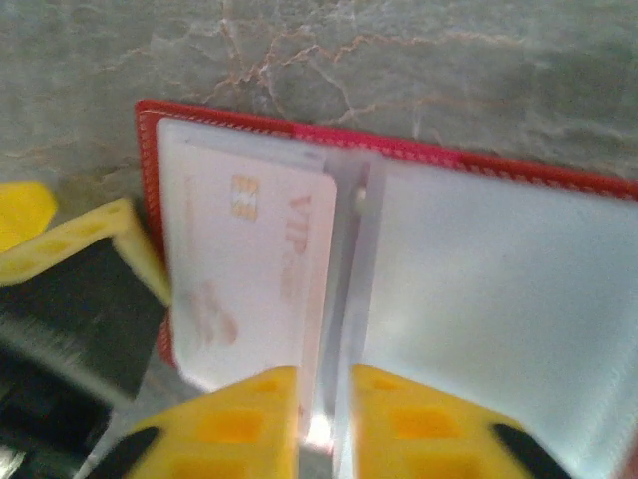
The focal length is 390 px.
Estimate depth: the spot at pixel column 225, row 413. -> Approximately 7.1 cm.
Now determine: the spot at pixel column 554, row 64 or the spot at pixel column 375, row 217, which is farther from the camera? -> The spot at pixel column 375, row 217.
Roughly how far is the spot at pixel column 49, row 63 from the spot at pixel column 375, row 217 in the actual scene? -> Approximately 14.2 cm.
